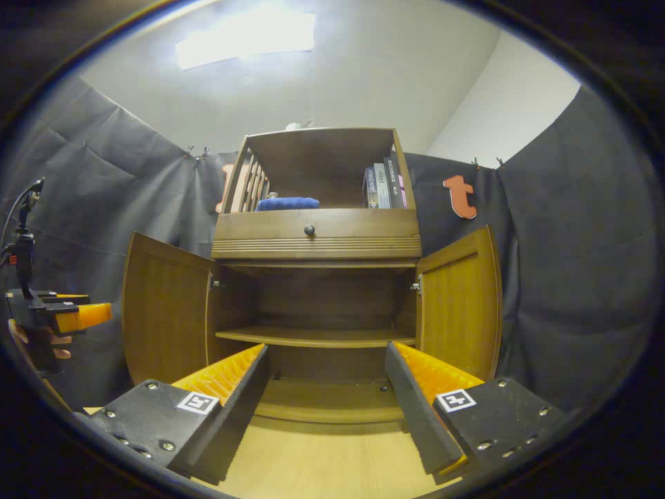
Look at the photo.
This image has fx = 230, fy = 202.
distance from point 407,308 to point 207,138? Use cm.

Approximately 276.7 cm

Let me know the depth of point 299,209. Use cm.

Approximately 58.7 cm

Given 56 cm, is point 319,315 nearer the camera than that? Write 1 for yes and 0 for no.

0

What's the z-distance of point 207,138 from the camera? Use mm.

Approximately 2010 mm

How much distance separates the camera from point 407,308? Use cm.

Approximately 65.5 cm

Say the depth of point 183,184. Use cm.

Approximately 90.3 cm

